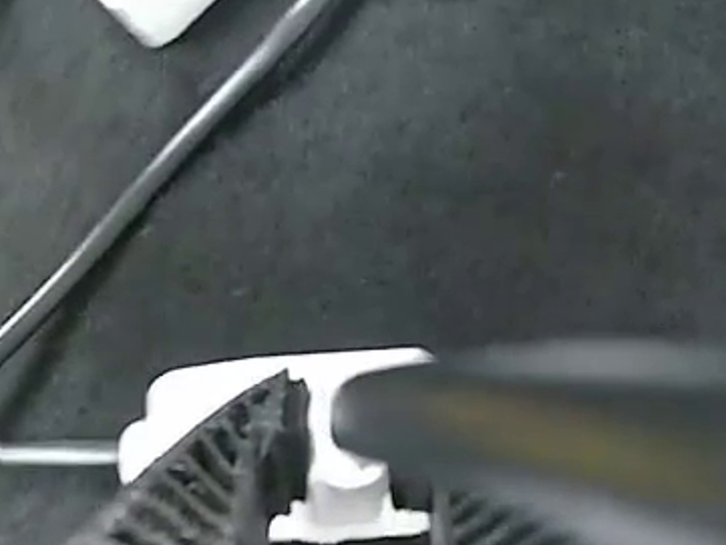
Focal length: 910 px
Q: Estimate the camera's range to point (411,397). [centimeters]
A: 11.8
Q: Distance of point (173,525) from the lens? [centimeters]
A: 9.6
Q: Along the viewing direction, how far away is point (85,149)? [centimeters]
A: 18.6
Q: how far away is point (95,310) from the camera in this shot
[centimeters]
A: 18.0
Q: Would point (71,395) be more than 25 cm from the camera in this shot?
A: no
Q: Has point (636,69) got more than 20 cm of space between it and the camera?
A: no
Q: I'm wondering how far point (612,216) is from point (71,395). [centimeters]
A: 10.7
